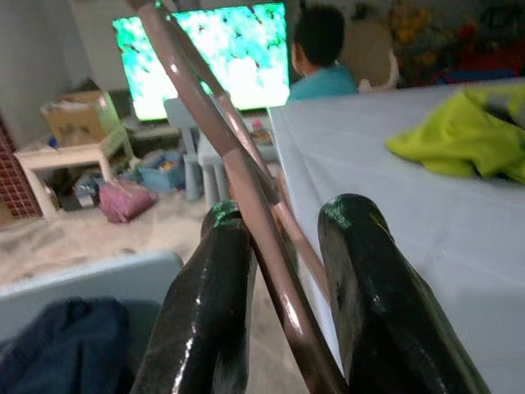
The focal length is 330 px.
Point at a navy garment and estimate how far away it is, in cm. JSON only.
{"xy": [71, 350], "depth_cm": 33.2}
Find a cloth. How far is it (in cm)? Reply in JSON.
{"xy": [472, 135], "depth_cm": 36.0}
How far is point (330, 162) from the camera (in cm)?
43.8
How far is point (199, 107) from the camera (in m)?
0.089
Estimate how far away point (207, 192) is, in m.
1.418
